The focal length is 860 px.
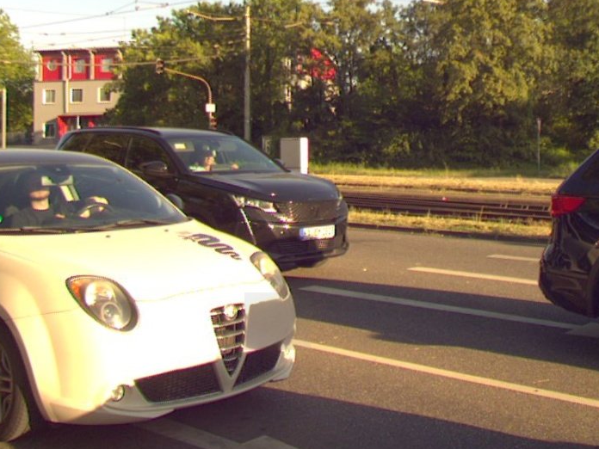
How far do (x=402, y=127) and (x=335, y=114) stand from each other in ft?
28.7

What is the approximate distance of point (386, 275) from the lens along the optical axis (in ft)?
31.6

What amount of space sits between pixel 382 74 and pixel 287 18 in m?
9.14

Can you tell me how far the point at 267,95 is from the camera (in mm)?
62424

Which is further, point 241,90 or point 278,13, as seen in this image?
point 241,90

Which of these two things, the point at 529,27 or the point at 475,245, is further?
the point at 529,27

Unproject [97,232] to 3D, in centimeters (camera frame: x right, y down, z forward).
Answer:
(-110, 4, 481)

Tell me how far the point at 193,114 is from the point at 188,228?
60.6 metres

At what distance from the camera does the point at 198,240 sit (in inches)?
201

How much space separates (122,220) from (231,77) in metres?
59.7

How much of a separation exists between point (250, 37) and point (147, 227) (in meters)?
59.8

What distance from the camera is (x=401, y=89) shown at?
5125cm

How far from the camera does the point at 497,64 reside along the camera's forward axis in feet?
154

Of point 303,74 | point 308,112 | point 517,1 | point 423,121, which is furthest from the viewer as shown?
point 308,112

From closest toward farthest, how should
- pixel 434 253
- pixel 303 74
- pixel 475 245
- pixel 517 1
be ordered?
pixel 434 253, pixel 475 245, pixel 517 1, pixel 303 74

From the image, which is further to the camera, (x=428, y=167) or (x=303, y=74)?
(x=303, y=74)

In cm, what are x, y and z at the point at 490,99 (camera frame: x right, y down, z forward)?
(1051, -661, 4604)

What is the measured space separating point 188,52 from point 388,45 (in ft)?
49.8

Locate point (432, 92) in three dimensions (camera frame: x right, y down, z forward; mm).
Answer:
(7571, -7243, 47670)

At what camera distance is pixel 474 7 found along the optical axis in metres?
45.6

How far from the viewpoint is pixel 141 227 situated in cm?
518

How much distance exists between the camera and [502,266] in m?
10.4

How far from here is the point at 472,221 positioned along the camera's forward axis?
1668 centimetres
